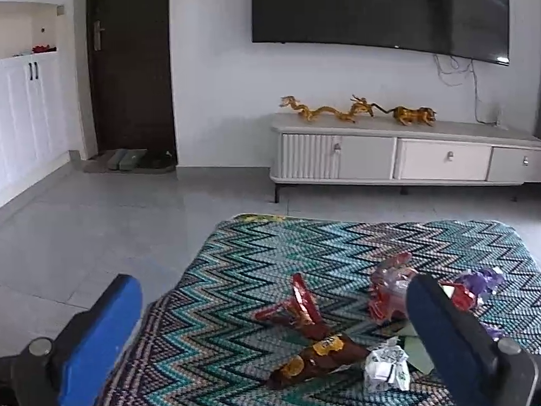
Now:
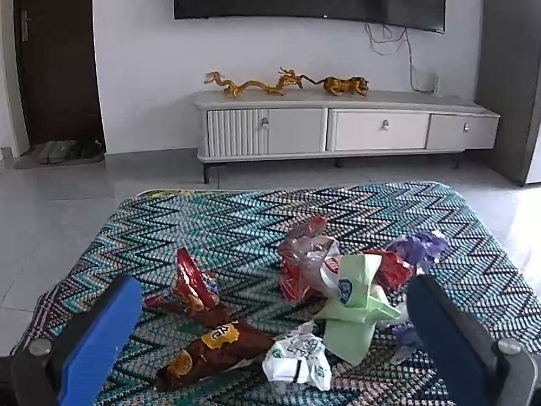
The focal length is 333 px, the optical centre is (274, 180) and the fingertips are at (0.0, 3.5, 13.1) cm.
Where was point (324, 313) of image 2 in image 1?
[404, 331]
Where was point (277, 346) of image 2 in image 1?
[374, 354]
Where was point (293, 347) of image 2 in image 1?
[385, 355]
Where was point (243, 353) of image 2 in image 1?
[342, 360]
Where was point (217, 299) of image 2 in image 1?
[320, 316]
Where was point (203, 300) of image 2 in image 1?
[311, 316]
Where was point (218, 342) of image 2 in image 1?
[326, 350]
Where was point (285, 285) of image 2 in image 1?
[374, 307]
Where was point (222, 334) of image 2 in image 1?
[330, 344]
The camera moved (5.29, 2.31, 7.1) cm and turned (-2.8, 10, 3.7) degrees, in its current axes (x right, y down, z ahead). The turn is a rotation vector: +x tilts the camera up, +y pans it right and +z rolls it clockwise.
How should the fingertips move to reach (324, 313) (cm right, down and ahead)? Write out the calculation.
Match in image 1: (404, 331)
Lens distortion: too large to triangulate
Depth by eye ≈ 29.0 cm
Right of the camera ≈ 4.6 cm
Down from the camera ≈ 12.4 cm
From the fingertips = (right, down, depth) - fingertips = (4.6, 12.4, 29.0) - (0.0, 3.5, 13.1) = (4.6, 8.9, 15.9) cm
Between the fingers? no
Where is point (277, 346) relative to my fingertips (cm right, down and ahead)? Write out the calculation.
Match in image 1: (374, 354)
Lens distortion: too large to triangulate
Depth by eye ≈ 22.6 cm
Right of the camera ≈ 0.2 cm
Down from the camera ≈ 12.3 cm
From the fingertips = (right, down, depth) - fingertips = (0.2, 12.3, 22.6) - (0.0, 3.5, 13.1) = (0.2, 8.8, 9.5) cm
Between the fingers? no
